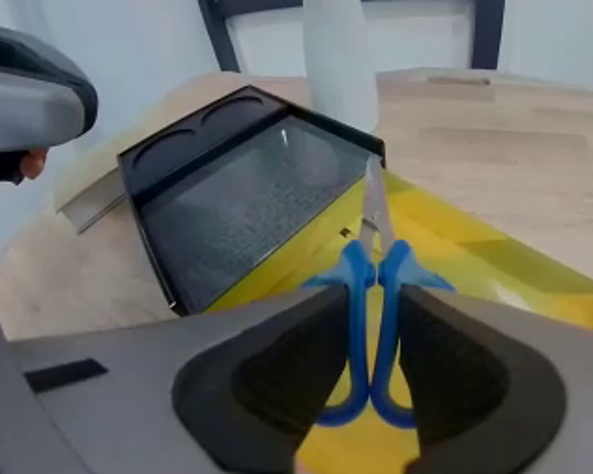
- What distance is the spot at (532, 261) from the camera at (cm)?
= 17.1
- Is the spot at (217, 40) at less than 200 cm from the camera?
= yes
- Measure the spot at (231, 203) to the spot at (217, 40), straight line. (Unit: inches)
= 37.0
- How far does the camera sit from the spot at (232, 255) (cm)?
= 22.3
